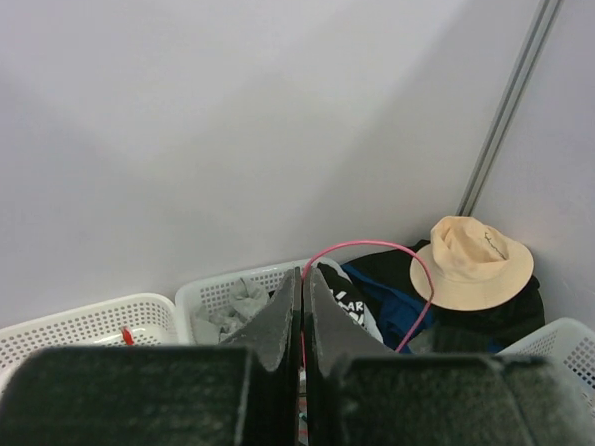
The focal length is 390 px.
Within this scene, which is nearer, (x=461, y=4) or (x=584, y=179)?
(x=461, y=4)

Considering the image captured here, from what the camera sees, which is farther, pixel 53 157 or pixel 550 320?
pixel 550 320

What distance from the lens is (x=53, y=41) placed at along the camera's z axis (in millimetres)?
499

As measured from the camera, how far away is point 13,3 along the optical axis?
46.4 cm

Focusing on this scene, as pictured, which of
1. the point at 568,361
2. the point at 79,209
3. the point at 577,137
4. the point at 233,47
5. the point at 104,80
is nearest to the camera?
the point at 104,80

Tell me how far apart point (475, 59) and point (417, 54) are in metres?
0.144

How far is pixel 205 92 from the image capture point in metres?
0.605

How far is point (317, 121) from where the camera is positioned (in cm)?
70.9

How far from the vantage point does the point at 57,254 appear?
2.205 feet

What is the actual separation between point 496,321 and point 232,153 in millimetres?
635

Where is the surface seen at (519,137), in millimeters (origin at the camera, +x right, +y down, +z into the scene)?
(494, -190, 853)

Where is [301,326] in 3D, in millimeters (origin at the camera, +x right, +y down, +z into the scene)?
(1, 24, 90)

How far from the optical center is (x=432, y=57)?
0.719 m

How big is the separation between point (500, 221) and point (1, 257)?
102.2cm

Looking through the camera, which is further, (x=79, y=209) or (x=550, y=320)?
(x=550, y=320)

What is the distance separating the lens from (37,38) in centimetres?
49.1

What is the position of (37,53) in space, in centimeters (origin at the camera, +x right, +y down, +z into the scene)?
(-32.8, -21.4, 50.0)

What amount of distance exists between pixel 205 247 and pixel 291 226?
183 millimetres

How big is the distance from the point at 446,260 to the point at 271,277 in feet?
1.236

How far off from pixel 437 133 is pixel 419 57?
0.609 feet

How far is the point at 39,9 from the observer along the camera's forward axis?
47.6cm

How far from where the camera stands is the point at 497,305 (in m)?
0.796

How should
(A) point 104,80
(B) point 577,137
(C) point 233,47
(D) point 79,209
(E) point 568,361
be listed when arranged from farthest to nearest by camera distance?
(E) point 568,361 → (B) point 577,137 → (D) point 79,209 → (C) point 233,47 → (A) point 104,80
